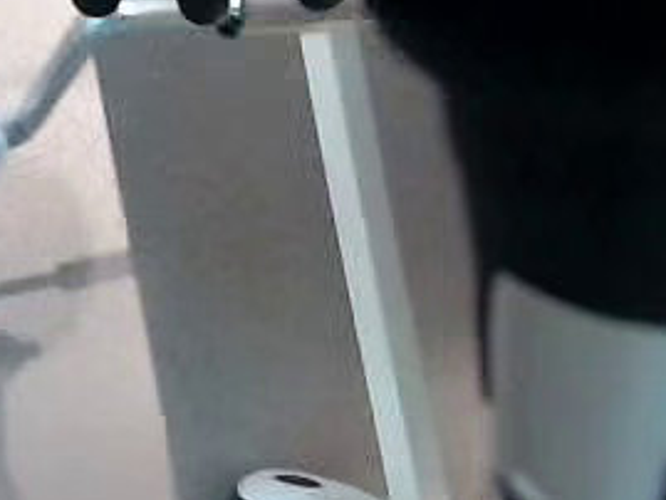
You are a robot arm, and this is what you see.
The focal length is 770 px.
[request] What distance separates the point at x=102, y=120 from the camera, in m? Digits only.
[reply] 0.627
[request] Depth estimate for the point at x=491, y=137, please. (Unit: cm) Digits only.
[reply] 7.8
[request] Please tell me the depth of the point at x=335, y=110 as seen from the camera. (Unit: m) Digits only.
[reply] 0.558
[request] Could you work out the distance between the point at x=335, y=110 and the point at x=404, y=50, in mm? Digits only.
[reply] 485
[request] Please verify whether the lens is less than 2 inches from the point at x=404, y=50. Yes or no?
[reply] no
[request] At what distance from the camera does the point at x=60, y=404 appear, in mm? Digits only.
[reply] 589
